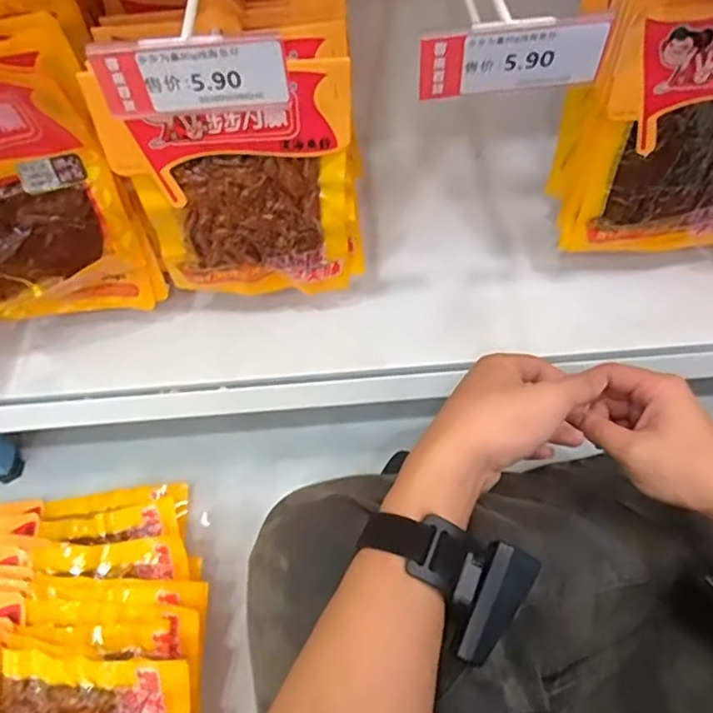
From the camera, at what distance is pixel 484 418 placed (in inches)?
14.49

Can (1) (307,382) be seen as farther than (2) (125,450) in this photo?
No

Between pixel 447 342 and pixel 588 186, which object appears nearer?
pixel 588 186

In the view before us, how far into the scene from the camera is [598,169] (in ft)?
1.766

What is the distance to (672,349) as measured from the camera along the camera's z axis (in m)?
0.601

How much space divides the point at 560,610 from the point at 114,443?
0.503m

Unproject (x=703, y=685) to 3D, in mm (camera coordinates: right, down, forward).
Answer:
(244, 232, 440)

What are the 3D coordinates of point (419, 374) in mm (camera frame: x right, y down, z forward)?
(61, 17, 606)

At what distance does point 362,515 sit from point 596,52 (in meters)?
0.301

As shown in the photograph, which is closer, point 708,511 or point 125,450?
point 708,511

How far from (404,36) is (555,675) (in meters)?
0.653

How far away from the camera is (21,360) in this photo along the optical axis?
63.4 centimetres

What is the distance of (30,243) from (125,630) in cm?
32.9

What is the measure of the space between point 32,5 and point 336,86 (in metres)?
0.221

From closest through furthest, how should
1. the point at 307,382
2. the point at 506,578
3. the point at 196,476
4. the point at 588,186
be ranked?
the point at 506,578, the point at 588,186, the point at 307,382, the point at 196,476

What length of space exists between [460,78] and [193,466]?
0.496m

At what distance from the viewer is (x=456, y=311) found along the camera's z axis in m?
0.632

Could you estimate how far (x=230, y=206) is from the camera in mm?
510

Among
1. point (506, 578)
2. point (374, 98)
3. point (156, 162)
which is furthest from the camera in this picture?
point (374, 98)

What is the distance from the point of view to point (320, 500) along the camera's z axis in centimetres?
41.1

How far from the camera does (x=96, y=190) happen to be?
0.498m

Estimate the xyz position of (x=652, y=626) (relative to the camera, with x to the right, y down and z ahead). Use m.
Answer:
(0.215, 0.197, 0.454)

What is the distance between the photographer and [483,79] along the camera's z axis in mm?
344
